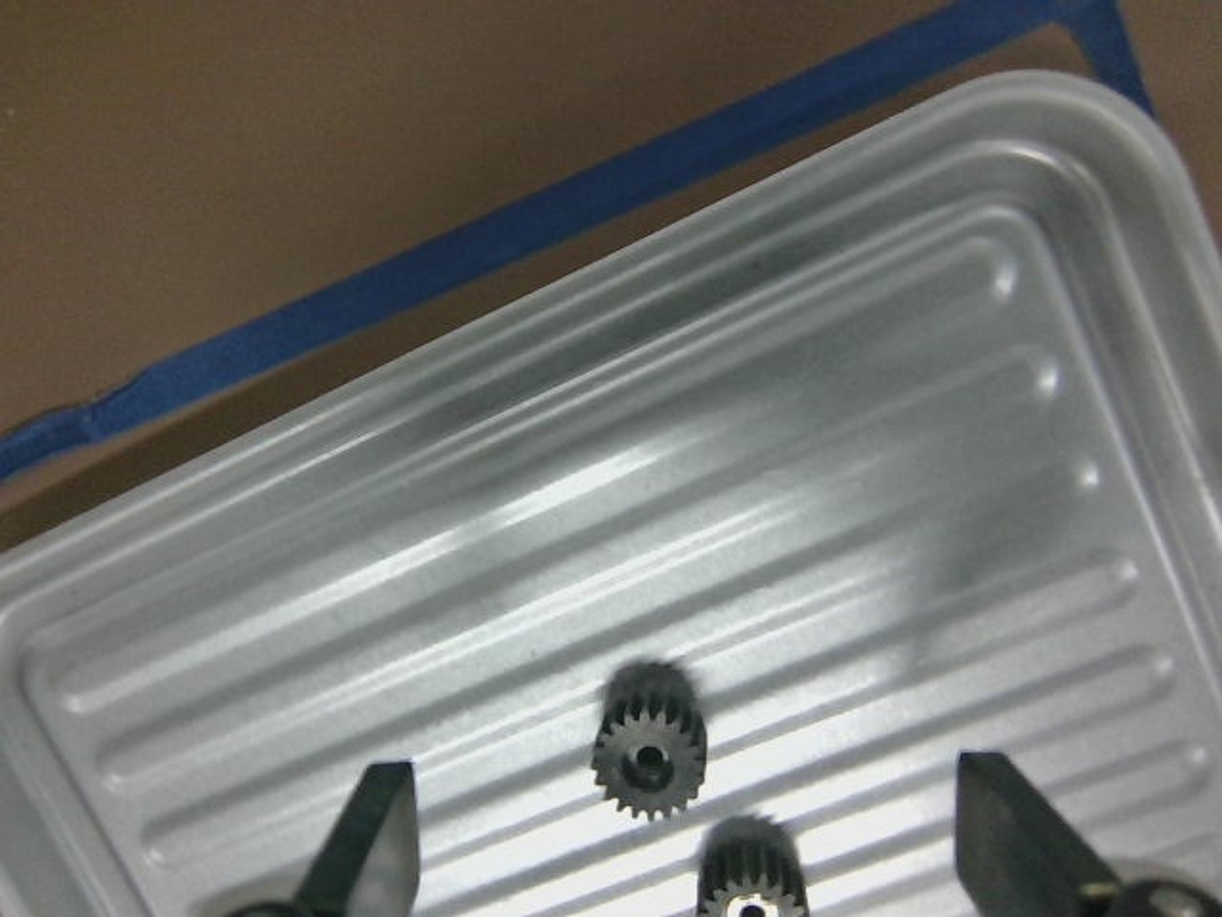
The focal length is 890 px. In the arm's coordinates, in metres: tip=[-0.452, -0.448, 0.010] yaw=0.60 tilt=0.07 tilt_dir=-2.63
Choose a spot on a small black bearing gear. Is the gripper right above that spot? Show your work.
Small black bearing gear: at (652, 746)
Spot straight below the gripper: (680, 771)
Error right in the picture ≈ -0.006 m
Error up in the picture ≈ 0.003 m
Picture right, in the arm's axes = (cos(yaw), sin(yaw)) = (cos(0.60), sin(0.60)) = (0.825, 0.565)
Picture up, in the arm's axes = (-sin(yaw), cos(yaw)) = (-0.565, 0.825)
Move = error right × picture right + error up × picture up = -0.006 × (0.825, 0.565) + 0.003 × (-0.565, 0.825) = (-0.007, -0.001) m
Target = tip + move = (-0.452, -0.448) + (-0.007, -0.001) = (-0.459, -0.449) m
Distance to move = √((-0.007)² + (-0.001)²) = 0.007 m
Lined up (within 0.02 m)? 0.007 < 0.02, so yes
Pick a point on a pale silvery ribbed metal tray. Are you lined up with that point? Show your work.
Pale silvery ribbed metal tray: at (860, 447)
Spot straight below the gripper: (680, 771)
Error right in the picture ≈ 0.034 m
Error up in the picture ≈ 0.058 m
Picture right, in the arm's axes = (cos(yaw), sin(yaw)) = (cos(0.60), sin(0.60)) = (0.825, 0.565)
Picture up, in the arm's axes = (-sin(yaw), cos(yaw)) = (-0.565, 0.825)
Move = error right × picture right + error up × picture up = 0.034 × (0.825, 0.565) + 0.058 × (-0.565, 0.825) = (-0.005, 0.067) m
Target = tip + move = (-0.452, -0.448) + (-0.005, 0.067) = (-0.457, -0.381) m
Distance to move = √((-0.005)² + 0.067²) = 0.067 m
Lined up (within 0.02 m)? 0.067 ≥ 0.02, so no
